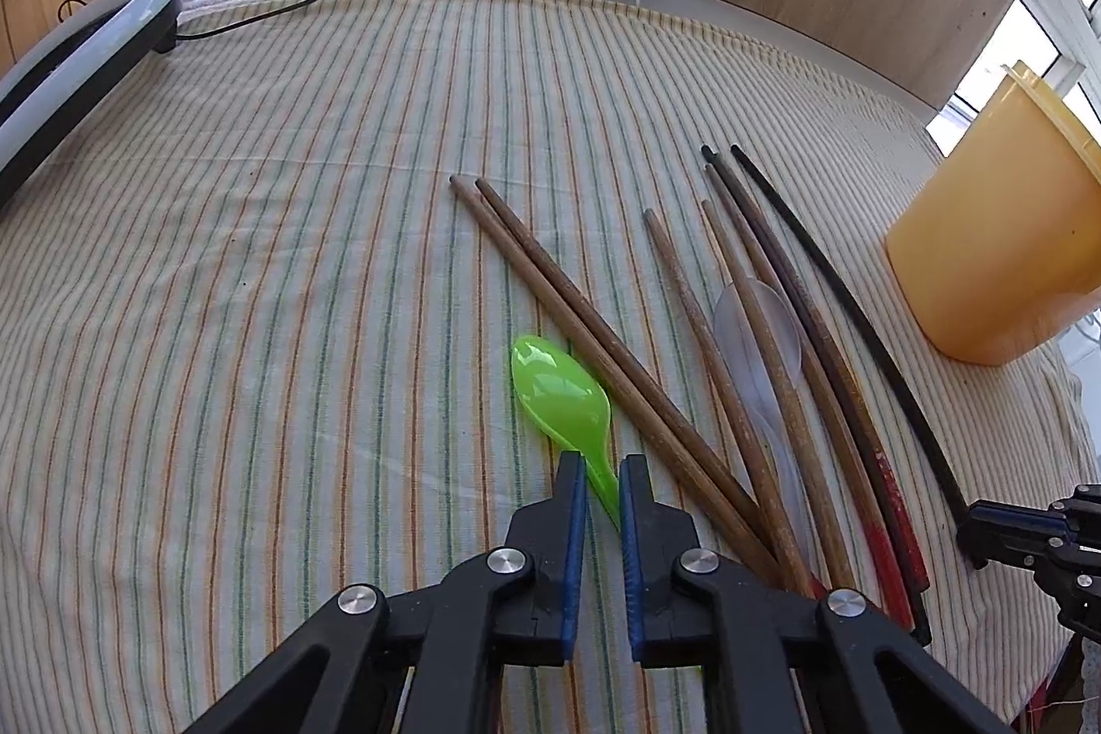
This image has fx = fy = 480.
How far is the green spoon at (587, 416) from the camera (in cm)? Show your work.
True size ≈ 1.9 cm
Edges: (555, 442), (608, 399)
Apparent size = √((608 − 555)² + (442 − 399)²) = 68 px
Distance = focal length × true size ÷ apparent size = 480 × 1.9 ÷ 68 = 13.4 cm
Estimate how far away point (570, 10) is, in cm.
28.4
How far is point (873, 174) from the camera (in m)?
0.294
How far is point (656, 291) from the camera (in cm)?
17.0
